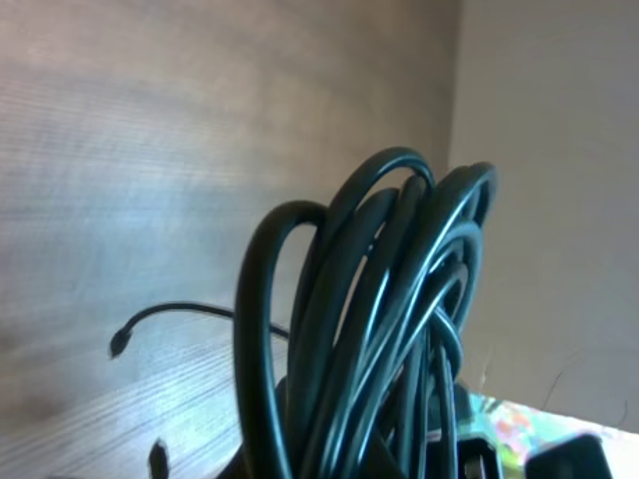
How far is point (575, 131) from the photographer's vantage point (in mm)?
747

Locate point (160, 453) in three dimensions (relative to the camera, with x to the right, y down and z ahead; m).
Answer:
(-0.111, 0.149, 0.313)

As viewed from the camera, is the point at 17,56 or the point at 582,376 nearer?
the point at 17,56

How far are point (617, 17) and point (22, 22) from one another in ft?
2.710

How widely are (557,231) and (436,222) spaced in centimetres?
77.4

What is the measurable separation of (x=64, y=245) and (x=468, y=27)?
31.68 inches

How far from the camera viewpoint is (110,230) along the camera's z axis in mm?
260

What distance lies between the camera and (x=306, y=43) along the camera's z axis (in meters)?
0.406

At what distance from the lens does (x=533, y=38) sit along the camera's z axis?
2.511 ft

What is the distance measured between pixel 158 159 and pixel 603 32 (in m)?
0.760

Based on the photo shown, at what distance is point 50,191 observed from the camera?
228 millimetres

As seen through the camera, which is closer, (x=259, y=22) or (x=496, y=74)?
(x=259, y=22)

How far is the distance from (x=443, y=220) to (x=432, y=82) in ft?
2.209

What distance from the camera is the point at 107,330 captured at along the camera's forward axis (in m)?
0.266

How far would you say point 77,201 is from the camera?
0.241 meters

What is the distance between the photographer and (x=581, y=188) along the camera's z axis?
75.0 centimetres

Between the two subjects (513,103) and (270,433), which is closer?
(270,433)

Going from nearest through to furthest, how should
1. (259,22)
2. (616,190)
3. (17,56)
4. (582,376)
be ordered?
1. (17,56)
2. (259,22)
3. (616,190)
4. (582,376)

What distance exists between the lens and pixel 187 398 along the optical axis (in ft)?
1.082

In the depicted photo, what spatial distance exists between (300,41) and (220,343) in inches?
10.51

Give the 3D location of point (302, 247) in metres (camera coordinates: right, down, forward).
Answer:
(-0.016, 0.007, 0.439)

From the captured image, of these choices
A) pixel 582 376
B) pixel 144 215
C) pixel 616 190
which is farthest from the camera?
pixel 582 376

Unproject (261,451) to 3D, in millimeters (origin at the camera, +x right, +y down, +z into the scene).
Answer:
(-8, 29, 62)
